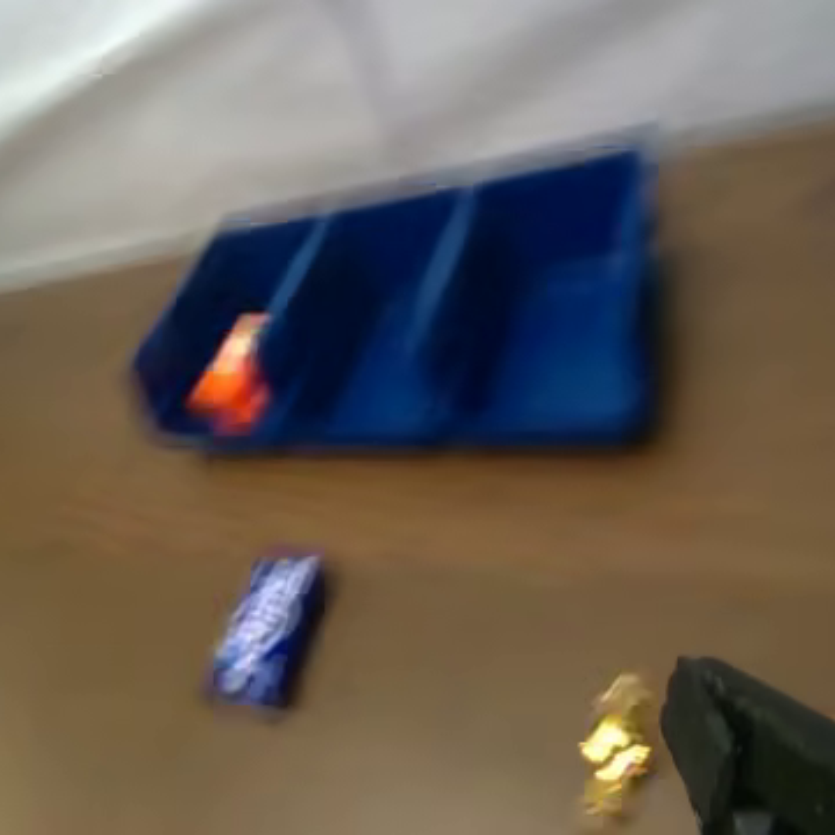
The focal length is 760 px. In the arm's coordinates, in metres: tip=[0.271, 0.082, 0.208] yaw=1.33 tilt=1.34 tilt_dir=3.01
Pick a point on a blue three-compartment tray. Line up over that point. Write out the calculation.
Blue three-compartment tray: at (557, 395)
Going straight down, the gripper lands: below the picture
Gap right in the picture ≈ 0.038 m
Gap up in the picture ≈ 0.263 m
Picture right, in the arm's axes = (cos(yaw), sin(yaw)) = (cos(1.33), sin(1.33)) = (0.238, 0.971)
Picture up, in the arm's axes = (-sin(yaw), cos(yaw)) = (-0.971, 0.238)
Move = gap right × picture right + gap up × picture up = 0.038 × (0.238, 0.971) + 0.263 × (-0.971, 0.238) = (-0.246, 0.099) m
New position = tip + move = (0.271, 0.082) + (-0.246, 0.099) = (0.025, 0.181) m
Distance to move = √((-0.246)² + 0.099²) = 0.265 m
Lined up before the move (within 0.02 m)? 0.265 ≥ 0.02, so no
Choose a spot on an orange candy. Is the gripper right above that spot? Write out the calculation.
Orange candy: at (228, 376)
Going straight down, the gripper lands: below the picture
Gap right in the picture ≈ -0.147 m
Gap up in the picture ≈ 0.316 m
Picture right, in the arm's axes = (cos(yaw), sin(yaw)) = (cos(1.33), sin(1.33)) = (0.238, 0.971)
Picture up, in the arm's axes = (-sin(yaw), cos(yaw)) = (-0.971, 0.238)
Move = gap right × picture right + gap up × picture up = -0.147 × (0.238, 0.971) + 0.316 × (-0.971, 0.238) = (-0.342, -0.068) m
New position = tip + move = (0.271, 0.082) + (-0.342, -0.068) = (-0.071, 0.014) m
Distance to move = √((-0.342)² + (-0.068)²) = 0.349 m
Lined up (within 0.02 m)? 0.349 ≥ 0.02, so no
